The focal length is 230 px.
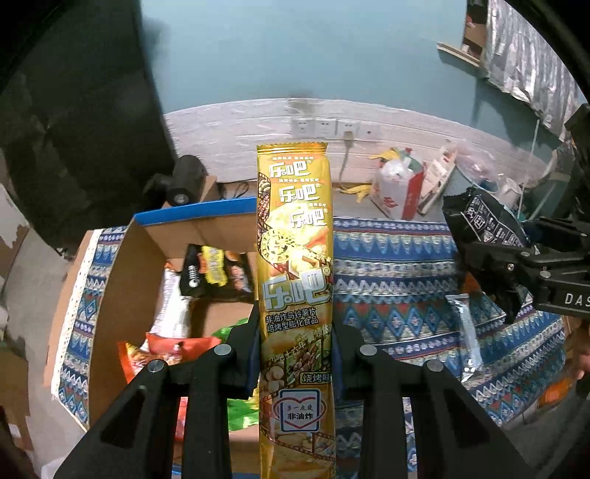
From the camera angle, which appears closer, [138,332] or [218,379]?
[218,379]

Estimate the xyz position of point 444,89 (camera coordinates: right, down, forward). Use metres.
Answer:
(0.570, -0.600, 0.547)

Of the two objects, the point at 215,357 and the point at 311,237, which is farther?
the point at 311,237

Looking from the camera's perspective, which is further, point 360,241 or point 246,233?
point 360,241

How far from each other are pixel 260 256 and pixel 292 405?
70 millimetres

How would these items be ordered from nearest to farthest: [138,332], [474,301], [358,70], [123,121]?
[138,332] < [474,301] < [123,121] < [358,70]

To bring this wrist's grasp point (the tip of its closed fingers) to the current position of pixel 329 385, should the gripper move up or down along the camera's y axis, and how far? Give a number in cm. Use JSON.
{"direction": "down", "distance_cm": 2.6}

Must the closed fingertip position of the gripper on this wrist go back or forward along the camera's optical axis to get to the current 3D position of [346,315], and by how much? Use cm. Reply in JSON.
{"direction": "forward", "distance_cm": 14.6}

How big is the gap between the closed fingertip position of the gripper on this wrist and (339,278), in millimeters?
189

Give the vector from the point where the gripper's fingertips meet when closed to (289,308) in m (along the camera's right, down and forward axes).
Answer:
(-0.001, -0.009, -0.037)

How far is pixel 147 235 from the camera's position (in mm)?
297

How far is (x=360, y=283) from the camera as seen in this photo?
311 mm

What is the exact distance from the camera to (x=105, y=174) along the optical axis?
1.485ft

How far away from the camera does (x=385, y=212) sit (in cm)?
87.5

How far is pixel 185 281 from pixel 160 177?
26.46 inches

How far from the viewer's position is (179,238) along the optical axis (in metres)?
0.316

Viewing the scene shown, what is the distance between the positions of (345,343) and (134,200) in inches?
31.33

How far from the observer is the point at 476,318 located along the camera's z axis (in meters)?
0.286

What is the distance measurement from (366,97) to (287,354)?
84.7 cm

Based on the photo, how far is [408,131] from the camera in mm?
727

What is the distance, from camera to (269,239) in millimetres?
104

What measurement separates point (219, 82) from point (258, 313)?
82.3 cm

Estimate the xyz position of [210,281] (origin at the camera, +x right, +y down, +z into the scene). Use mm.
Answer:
(-101, 40, 261)

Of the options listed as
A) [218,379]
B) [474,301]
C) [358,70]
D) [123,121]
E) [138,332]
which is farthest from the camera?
[358,70]

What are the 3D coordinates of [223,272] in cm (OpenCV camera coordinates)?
(-9.2, 3.2, 28.8)

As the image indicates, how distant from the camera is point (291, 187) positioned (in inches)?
4.42

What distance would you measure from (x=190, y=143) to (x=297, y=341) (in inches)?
37.46
